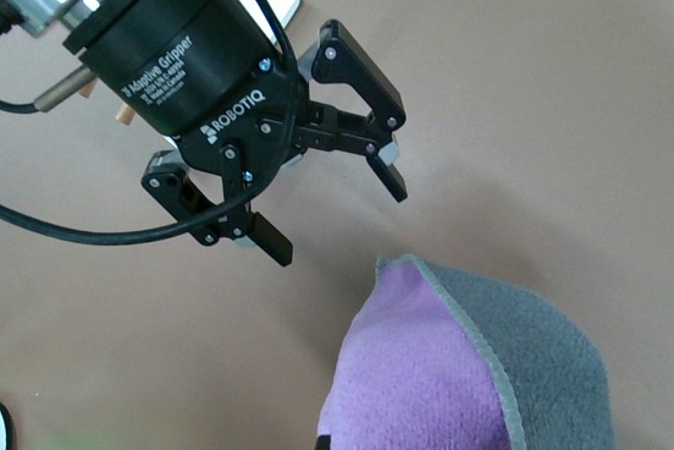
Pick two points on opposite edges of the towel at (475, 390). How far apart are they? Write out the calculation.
True size ≈ 9.5 cm
Endpoints: (336, 371), (608, 410)
Apparent size = √((608 − 336)² + (410 − 371)²) = 275 px
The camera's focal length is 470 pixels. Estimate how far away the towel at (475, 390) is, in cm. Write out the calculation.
Distance = focal length × true size ÷ apparent size = 470 × 9.5 ÷ 275 = 16.2 cm
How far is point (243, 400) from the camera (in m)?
0.53
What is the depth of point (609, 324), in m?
0.40
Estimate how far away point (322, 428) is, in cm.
15.5
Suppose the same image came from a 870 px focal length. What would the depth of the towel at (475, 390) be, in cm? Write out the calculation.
Distance = focal length × true size ÷ apparent size = 870 × 9.5 ÷ 275 = 30.1 cm
